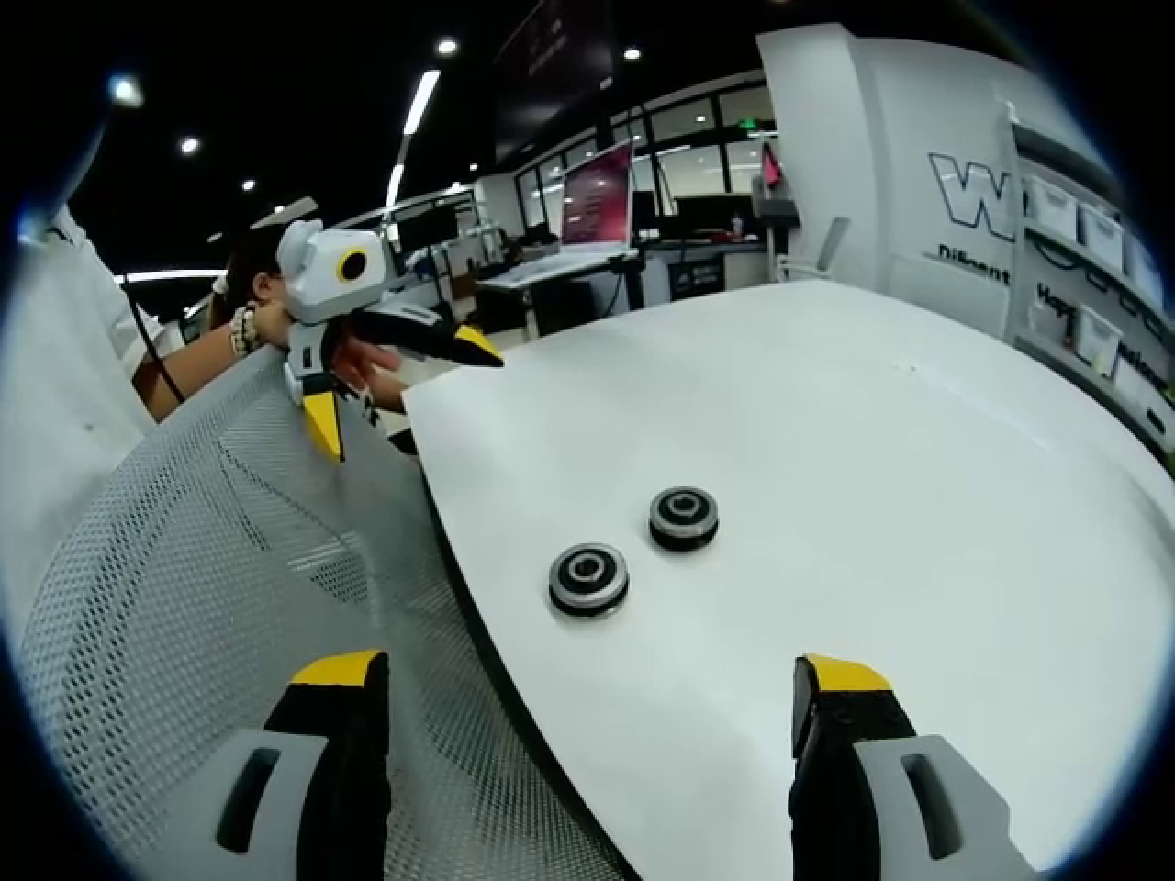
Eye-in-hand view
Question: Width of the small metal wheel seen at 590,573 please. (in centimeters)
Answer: 4 cm

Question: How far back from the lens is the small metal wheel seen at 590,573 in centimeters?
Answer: 20 cm

